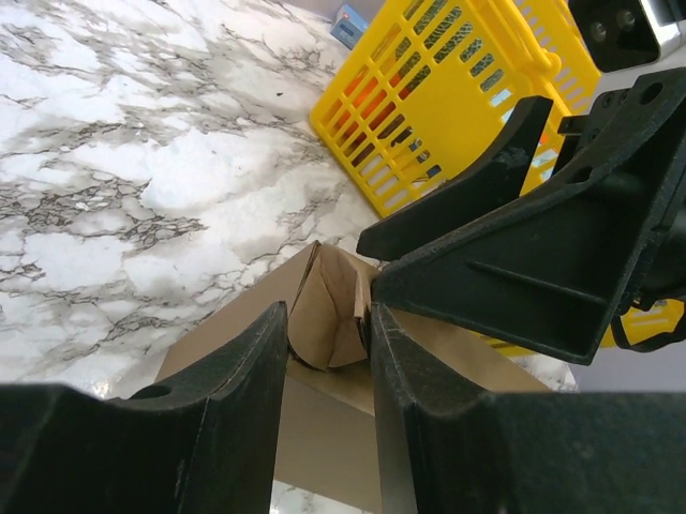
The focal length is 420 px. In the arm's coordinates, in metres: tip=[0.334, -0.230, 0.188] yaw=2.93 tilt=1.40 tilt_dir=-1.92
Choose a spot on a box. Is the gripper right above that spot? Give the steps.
Box: pixel (344, 423)
Where the gripper would land: (311, 322)
Gap right in the picture ≈ 0.030 m
Gap up in the picture ≈ -0.031 m
Picture right, in the arm's axes = (cos(yaw), sin(yaw)) = (cos(2.93), sin(2.93)) = (-0.978, 0.210)
Picture up, in the arm's axes = (-sin(yaw), cos(yaw)) = (-0.210, -0.978)
Move = gap right × picture right + gap up × picture up = 0.030 × (-0.978, 0.210) + (-0.031) × (-0.210, -0.978) = (-0.023, 0.037) m
New position = tip + move = (0.334, -0.230) + (-0.023, 0.037) = (0.311, -0.193) m
Distance to move = √((-0.023)² + 0.037²) = 0.044 m
Lined up (within 0.02 m)? 0.044 ≥ 0.02, so no
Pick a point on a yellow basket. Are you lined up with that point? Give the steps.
Yellow basket: pixel (430, 85)
Where the gripper would land: (311, 322)
Gap right in the picture ≈ 0.143 m
Gap up in the picture ≈ 0.269 m
Picture right, in the arm's axes = (cos(yaw), sin(yaw)) = (cos(2.93), sin(2.93)) = (-0.978, 0.210)
Picture up, in the arm's axes = (-sin(yaw), cos(yaw)) = (-0.210, -0.978)
Move = gap right × picture right + gap up × picture up = 0.143 × (-0.978, 0.210) + 0.269 × (-0.210, -0.978) = (-0.196, -0.233) m
New position = tip + move = (0.334, -0.230) + (-0.196, -0.233) = (0.138, -0.463) m
Distance to move = √((-0.196)² + (-0.233)²) = 0.304 m
Lined up (within 0.02 m)? 0.304 ≥ 0.02, so no
